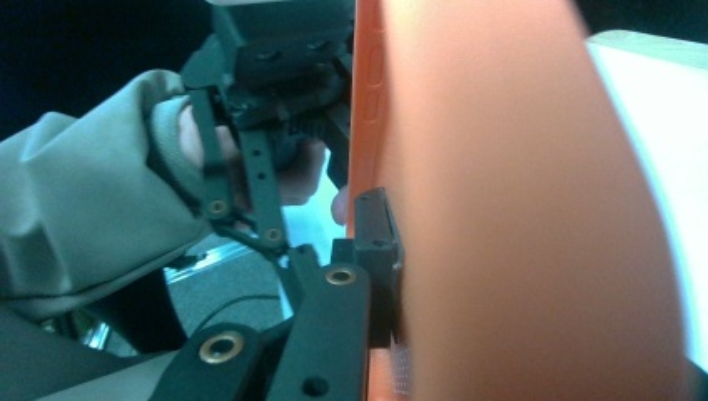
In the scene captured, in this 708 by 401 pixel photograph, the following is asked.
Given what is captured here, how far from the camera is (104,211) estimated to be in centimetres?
23.1

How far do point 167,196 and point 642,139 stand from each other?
40.4 centimetres

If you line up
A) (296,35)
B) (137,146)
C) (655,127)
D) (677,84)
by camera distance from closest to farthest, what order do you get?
(296,35) < (137,146) < (655,127) < (677,84)

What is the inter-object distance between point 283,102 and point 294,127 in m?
0.017

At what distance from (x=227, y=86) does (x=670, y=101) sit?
1.424ft

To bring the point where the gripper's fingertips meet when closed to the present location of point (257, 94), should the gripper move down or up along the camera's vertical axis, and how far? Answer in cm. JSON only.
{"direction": "up", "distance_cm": 5.0}

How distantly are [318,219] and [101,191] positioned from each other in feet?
0.639

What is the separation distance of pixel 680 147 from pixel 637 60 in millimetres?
190

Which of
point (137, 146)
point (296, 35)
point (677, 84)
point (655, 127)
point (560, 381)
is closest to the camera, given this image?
point (560, 381)

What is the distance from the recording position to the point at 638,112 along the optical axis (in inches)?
14.34

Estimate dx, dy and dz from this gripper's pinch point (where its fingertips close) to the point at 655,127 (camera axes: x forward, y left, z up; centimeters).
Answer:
(22.8, -27.7, 7.4)

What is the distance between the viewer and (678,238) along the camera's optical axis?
0.819 ft

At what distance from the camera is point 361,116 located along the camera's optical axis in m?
0.154

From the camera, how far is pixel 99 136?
0.739 feet

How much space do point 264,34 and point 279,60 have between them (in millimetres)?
22

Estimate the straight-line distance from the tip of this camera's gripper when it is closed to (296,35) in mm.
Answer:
82

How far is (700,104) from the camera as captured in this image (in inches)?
13.72

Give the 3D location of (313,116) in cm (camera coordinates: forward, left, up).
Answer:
(16.4, 1.8, 3.8)

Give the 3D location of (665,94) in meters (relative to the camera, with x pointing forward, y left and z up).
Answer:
(0.376, -0.326, 0.109)

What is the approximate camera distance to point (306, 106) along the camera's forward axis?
0.513 feet

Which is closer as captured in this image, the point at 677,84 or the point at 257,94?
the point at 257,94

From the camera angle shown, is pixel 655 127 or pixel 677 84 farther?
pixel 677 84

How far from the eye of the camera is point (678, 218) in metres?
0.261

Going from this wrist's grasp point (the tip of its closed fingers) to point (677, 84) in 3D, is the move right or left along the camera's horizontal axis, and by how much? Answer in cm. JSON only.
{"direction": "right", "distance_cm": 33.5}

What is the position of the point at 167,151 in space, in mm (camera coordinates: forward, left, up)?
(222, 114, 29)

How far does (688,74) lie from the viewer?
1.287 feet
